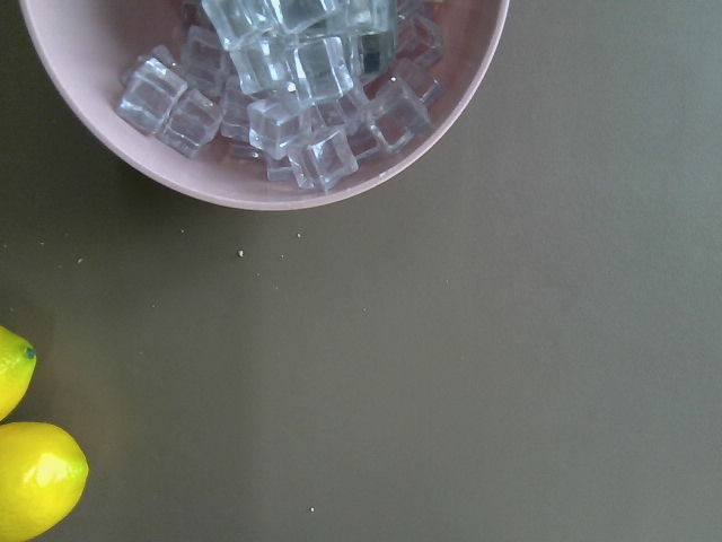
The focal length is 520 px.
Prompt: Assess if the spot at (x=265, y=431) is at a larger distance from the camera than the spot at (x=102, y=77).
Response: yes

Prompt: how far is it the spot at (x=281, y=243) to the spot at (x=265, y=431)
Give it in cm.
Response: 12.4 cm

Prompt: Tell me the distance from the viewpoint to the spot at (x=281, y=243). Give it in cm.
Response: 32.1 cm

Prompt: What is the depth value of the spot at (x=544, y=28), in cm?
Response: 30.5 cm

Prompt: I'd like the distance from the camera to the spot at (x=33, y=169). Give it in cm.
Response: 31.2 cm

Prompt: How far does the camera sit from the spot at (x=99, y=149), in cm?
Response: 31.2 cm

